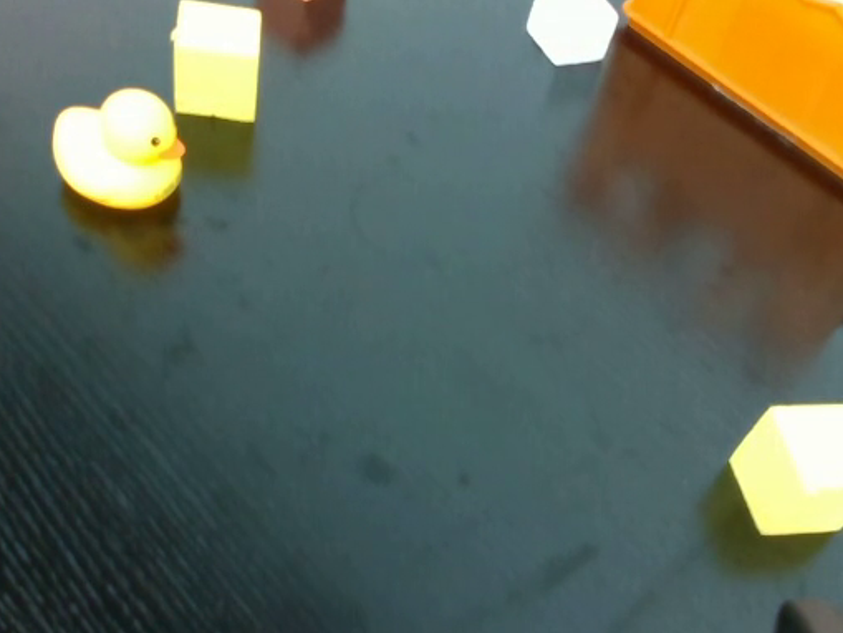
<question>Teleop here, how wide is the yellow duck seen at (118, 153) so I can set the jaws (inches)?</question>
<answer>Around 1.9 in, I'd say.</answer>
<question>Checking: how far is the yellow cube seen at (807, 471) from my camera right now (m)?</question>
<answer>Depth: 0.361 m.</answer>
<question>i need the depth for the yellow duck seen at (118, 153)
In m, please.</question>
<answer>It's about 0.395 m away.</answer>
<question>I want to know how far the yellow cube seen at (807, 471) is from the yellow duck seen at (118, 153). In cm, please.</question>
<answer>Approximately 28.6 cm.</answer>
